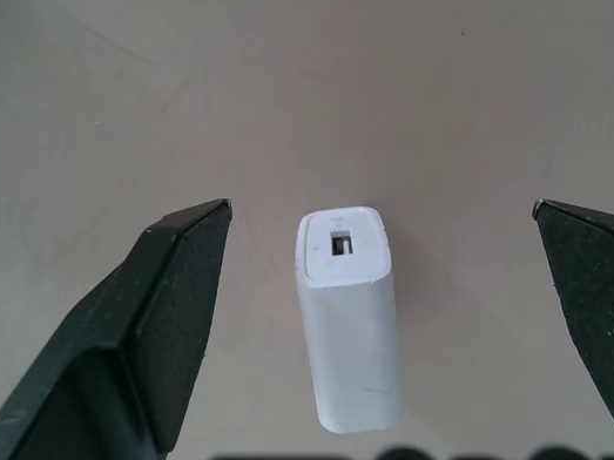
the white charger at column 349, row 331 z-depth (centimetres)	10.7
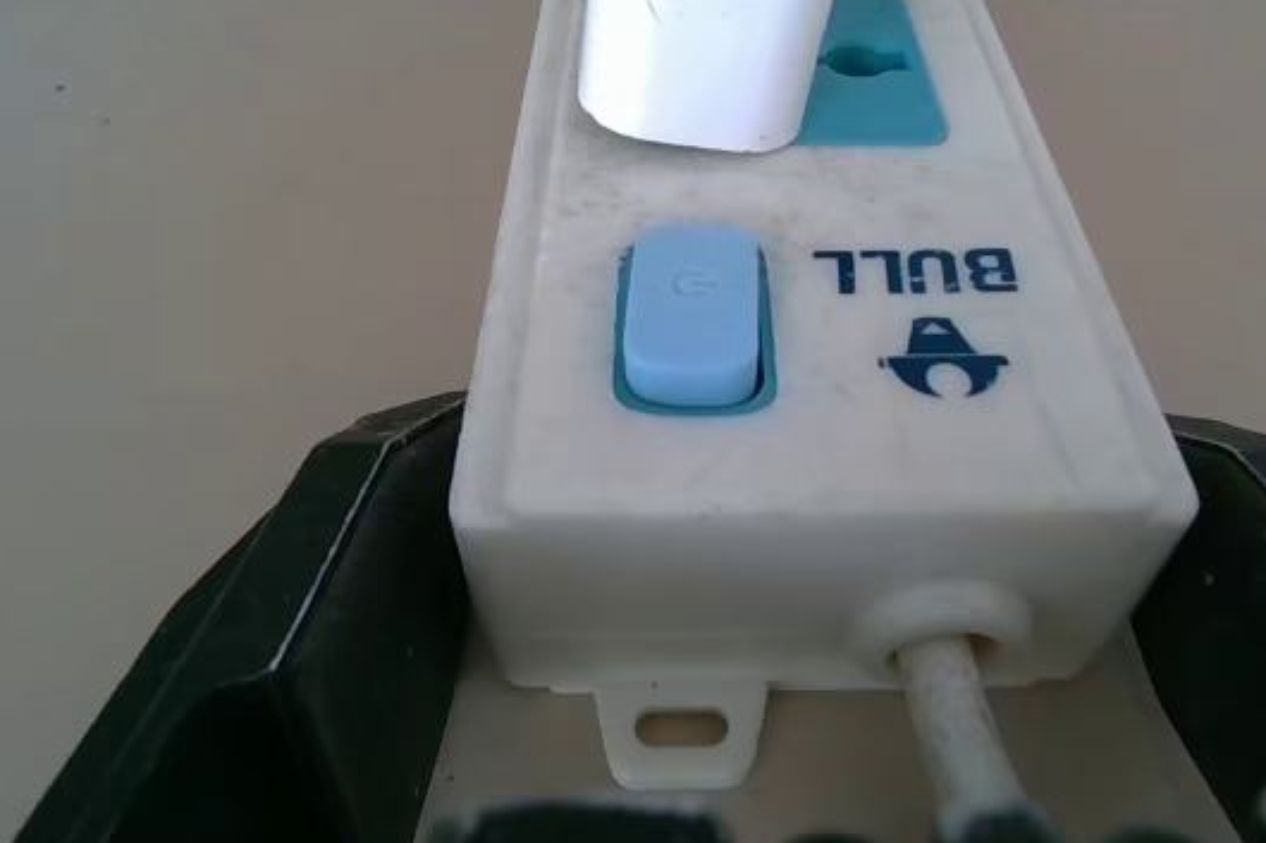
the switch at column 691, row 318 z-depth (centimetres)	7.7
